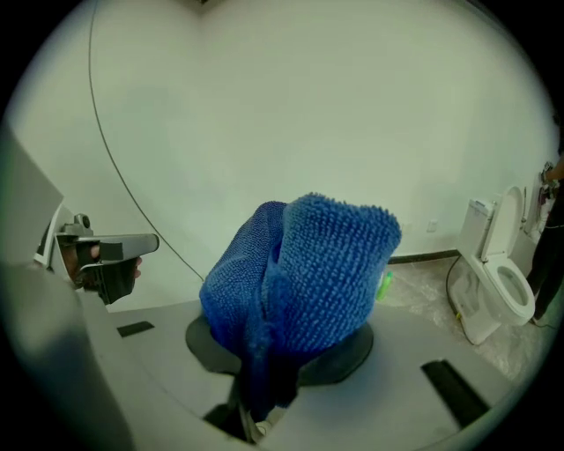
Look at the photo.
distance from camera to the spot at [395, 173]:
65.7 cm
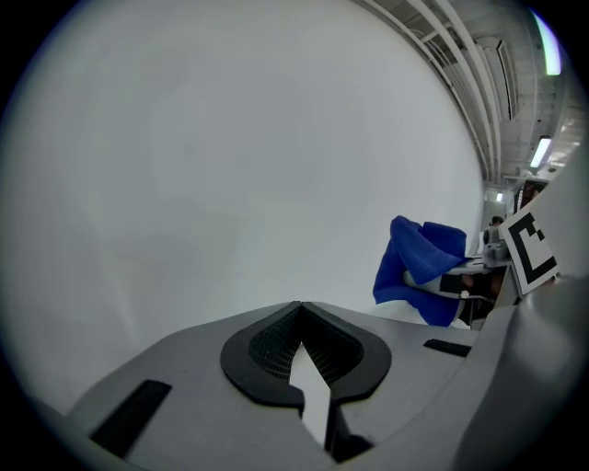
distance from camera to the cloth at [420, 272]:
11.7 cm
